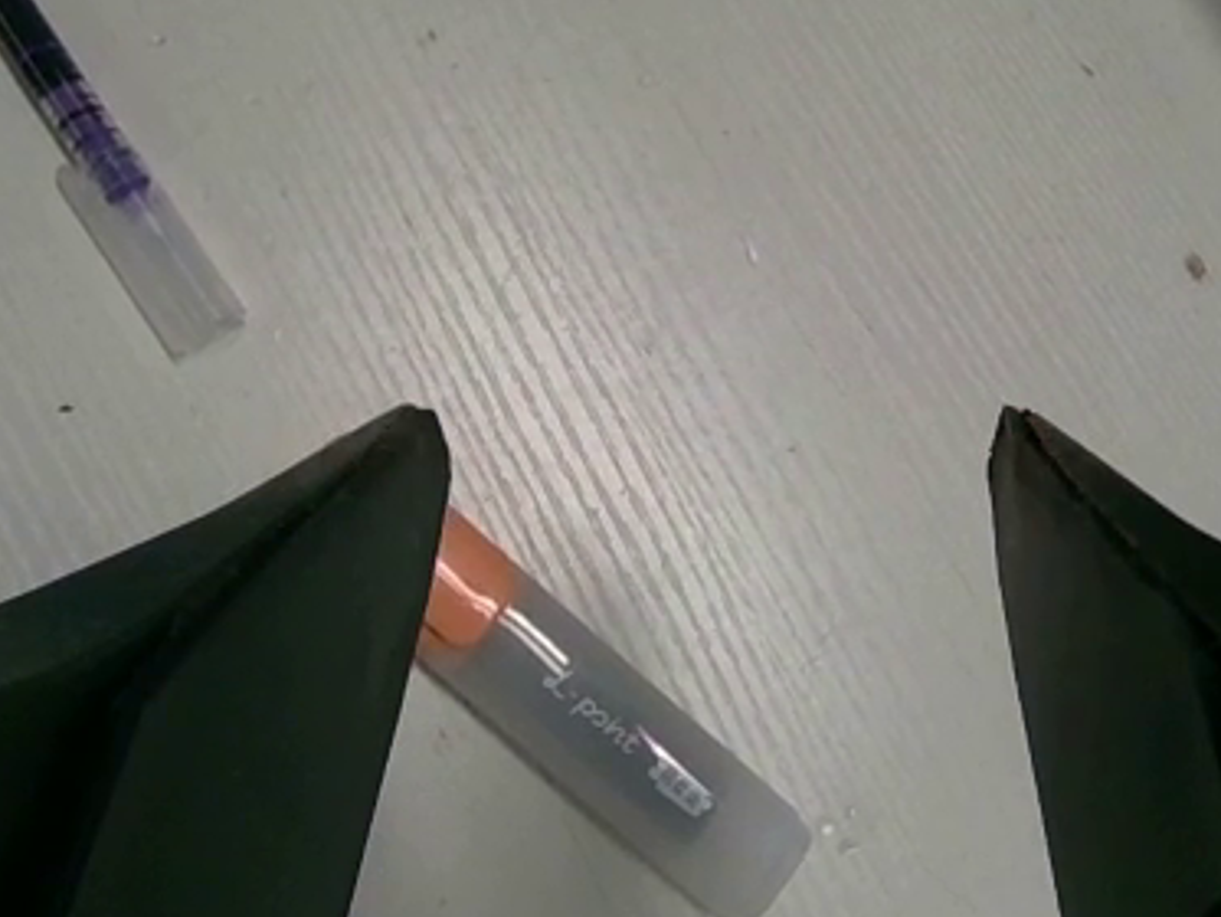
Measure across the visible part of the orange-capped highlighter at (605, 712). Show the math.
Real span ≈ 2.5 cm
Edge pixels: (548, 778), (638, 675)
Span in pixels = √((638 − 548)² + (778 − 675)²) = 137 px
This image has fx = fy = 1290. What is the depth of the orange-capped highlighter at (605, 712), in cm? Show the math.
Depth = focal length × real span / span in pixels = 1290 × 2.5 / 137 = 23.5 cm
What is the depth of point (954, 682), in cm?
26.8
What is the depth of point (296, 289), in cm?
25.4
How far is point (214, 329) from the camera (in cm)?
24.7
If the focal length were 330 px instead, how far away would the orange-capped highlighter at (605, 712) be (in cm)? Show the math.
Depth = focal length × real span / span in pixels = 330 × 2.5 / 137 = 6.0 cm
